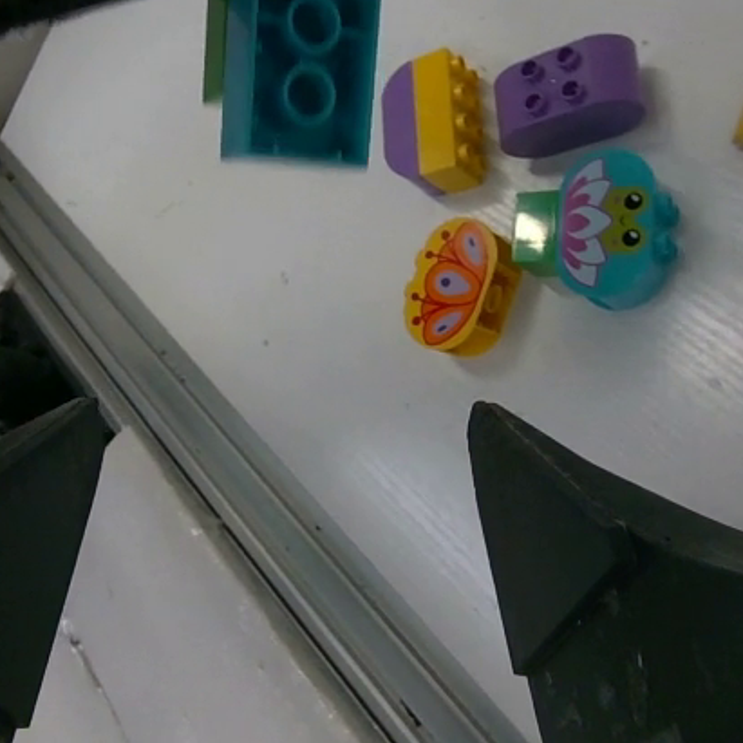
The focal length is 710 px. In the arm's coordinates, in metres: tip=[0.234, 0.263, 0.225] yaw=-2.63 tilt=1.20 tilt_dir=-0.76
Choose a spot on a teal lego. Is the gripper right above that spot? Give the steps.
Teal lego: at (304, 13)
Spot straight below the gripper: (586, 457)
Error right in the image ~ 0.009 m (as if seen from straight overhead; perspective puts the point's pixel left of the landing spot)
Error up in the image ~ 0.091 m
Image right, in the arm's axes = (cos(yaw), sin(yaw)) = (cos(-2.63), sin(-2.63)) = (-0.872, -0.490)
Image up, in the arm's axes = (-sin(yaw), cos(yaw)) = (0.490, -0.872)
Move = error right * image right + error up * image up = 0.009 * (-0.872, -0.490) + 0.091 * (0.490, -0.872) = (0.037, -0.084) m
Goal = tip + move = (0.234, 0.263) + (0.037, -0.084) = (0.271, 0.179) m
Length of the move = sqrt(0.037**2 + (-0.084)**2) = 0.092 m
Lined up (within 0.02 m)? 0.092 >= 0.02, so no
